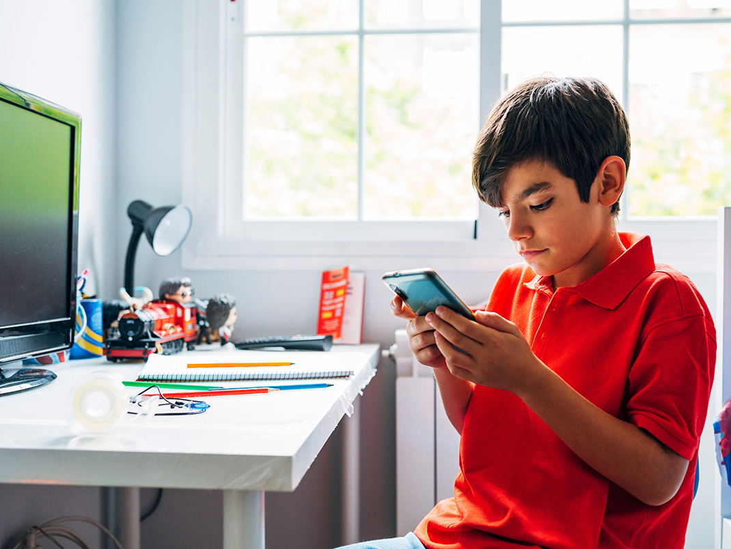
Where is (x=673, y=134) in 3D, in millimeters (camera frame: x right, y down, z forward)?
(809, -367, 1434)

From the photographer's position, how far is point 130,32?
147cm

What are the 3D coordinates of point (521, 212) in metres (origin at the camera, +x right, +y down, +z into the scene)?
(0.19, -0.08, 0.69)

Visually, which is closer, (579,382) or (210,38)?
(579,382)

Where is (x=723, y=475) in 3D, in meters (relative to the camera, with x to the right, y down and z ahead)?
(0.63, 0.35, 0.96)

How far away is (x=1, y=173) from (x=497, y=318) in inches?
29.9

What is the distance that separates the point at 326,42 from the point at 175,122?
453 mm

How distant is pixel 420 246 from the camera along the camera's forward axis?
1.41 m

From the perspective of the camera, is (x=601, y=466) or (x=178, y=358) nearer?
(x=601, y=466)

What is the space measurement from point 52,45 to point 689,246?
154 centimetres

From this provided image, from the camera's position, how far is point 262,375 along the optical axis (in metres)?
0.89

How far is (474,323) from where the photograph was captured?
59 cm

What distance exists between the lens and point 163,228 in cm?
128

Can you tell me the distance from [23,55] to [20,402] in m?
0.74

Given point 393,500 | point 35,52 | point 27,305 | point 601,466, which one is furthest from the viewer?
point 393,500

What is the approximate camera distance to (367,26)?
148cm

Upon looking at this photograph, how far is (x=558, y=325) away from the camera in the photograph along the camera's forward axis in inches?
27.9

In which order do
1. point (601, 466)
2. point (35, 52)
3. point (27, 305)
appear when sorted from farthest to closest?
point (35, 52), point (27, 305), point (601, 466)

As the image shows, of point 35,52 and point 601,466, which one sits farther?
point 35,52

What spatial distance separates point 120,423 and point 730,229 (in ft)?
3.37

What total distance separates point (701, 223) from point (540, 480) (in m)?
1.06

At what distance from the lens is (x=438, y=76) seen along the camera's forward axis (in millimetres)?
1481

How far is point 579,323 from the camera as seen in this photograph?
69 cm
